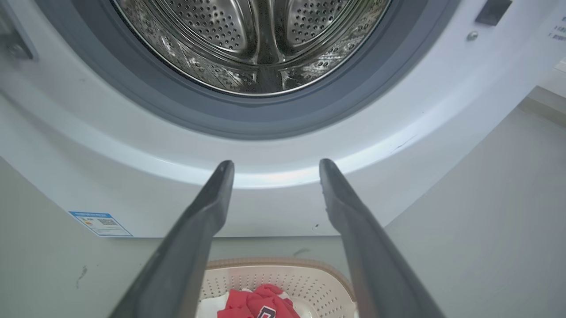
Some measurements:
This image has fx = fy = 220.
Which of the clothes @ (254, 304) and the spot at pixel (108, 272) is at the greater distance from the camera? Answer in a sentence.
I think the spot at pixel (108, 272).
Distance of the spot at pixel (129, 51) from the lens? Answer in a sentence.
It's roughly 22.5 cm from the lens.
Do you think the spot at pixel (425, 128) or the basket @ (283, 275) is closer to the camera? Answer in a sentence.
The spot at pixel (425, 128) is closer.
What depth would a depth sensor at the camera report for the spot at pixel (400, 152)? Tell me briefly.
Looks like 27.5 cm.
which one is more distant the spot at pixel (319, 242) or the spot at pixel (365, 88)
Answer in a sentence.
The more distant is the spot at pixel (319, 242).
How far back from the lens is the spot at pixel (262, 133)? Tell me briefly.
About 26.5 cm.
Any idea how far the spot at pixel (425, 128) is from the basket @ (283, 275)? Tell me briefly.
Somewhere around 30.1 cm.
